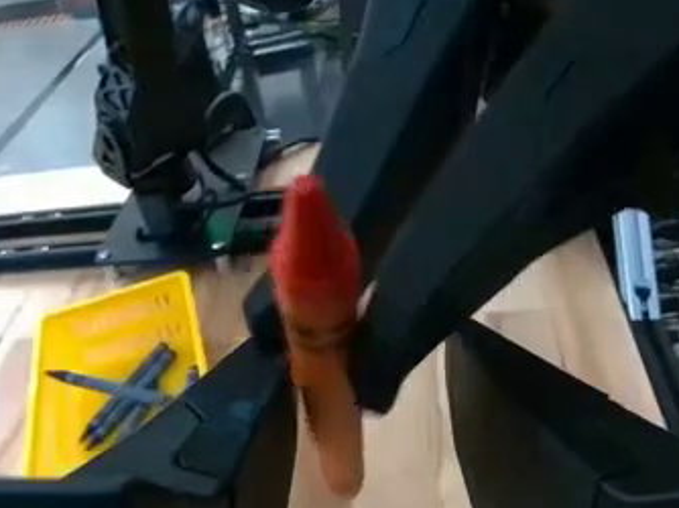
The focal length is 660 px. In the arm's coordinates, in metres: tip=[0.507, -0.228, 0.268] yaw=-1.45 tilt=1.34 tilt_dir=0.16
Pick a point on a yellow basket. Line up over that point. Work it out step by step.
Yellow basket: pixel (104, 332)
Where the gripper would land: (380, 352)
Offset right in the picture: about -0.213 m
Offset up in the picture: about 0.288 m
Picture right, in the arm's axes = (cos(yaw), sin(yaw)) = (cos(-1.45), sin(-1.45)) = (0.121, -0.993)
Picture up, in the arm's axes = (-sin(yaw), cos(yaw)) = (0.993, 0.121)
Move = offset right * picture right + offset up * picture up = -0.213 * (0.121, -0.993) + 0.288 * (0.993, 0.121) = (0.260, 0.246) m
New position = tip + move = (0.507, -0.228) + (0.260, 0.246) = (0.767, 0.018) m
Distance to move = sqrt(0.260^2 + 0.246^2) = 0.358 m
Lined up to begin with (within 0.02 m)? 0.358 >= 0.02, so no
